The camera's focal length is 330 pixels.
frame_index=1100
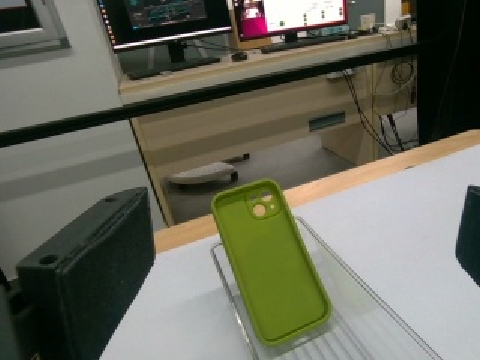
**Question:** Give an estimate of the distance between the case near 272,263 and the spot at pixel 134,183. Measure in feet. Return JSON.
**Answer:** {"value_ft": 4.0}

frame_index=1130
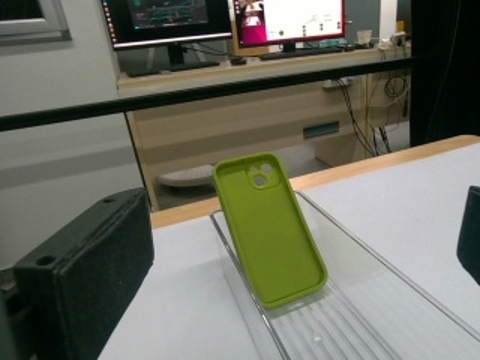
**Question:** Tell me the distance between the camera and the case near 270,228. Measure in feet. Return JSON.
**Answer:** {"value_ft": 1.1}

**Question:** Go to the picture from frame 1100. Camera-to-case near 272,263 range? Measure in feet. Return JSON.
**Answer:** {"value_ft": 1.0}

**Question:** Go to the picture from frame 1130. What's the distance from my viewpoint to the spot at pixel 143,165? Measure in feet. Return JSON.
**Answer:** {"value_ft": 4.8}

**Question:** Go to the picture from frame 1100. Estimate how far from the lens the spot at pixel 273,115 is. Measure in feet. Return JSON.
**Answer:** {"value_ft": 5.1}

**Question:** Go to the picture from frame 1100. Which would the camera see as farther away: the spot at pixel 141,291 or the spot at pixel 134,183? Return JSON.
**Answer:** {"value": "spot at pixel 134,183"}

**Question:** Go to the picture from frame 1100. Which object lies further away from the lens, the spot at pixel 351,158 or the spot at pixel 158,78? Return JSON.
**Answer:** {"value": "spot at pixel 351,158"}

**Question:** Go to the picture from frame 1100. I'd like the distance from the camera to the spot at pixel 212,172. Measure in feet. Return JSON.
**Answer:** {"value_ft": 6.6}

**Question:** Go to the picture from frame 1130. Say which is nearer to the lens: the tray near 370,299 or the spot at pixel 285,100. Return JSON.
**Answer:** {"value": "tray near 370,299"}

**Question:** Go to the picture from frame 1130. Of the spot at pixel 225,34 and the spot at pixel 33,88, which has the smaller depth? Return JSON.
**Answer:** {"value": "spot at pixel 33,88"}

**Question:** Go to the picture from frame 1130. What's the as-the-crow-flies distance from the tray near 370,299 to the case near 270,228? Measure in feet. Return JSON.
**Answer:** {"value_ft": 0.4}

